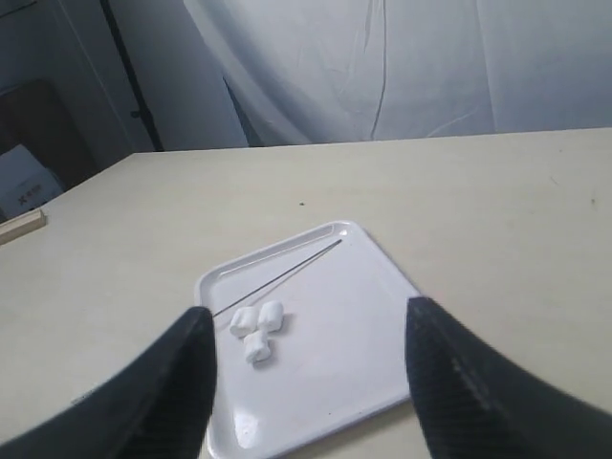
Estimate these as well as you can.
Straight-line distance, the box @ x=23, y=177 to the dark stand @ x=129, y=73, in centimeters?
75.8 centimeters
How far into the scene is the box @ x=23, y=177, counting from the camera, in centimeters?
164.8 centimeters
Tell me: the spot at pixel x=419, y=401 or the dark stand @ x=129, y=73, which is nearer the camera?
The spot at pixel x=419, y=401
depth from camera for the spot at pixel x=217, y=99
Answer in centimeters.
135.6 centimeters
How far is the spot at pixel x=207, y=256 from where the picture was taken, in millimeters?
586 millimeters
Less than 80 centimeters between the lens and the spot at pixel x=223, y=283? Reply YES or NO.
YES
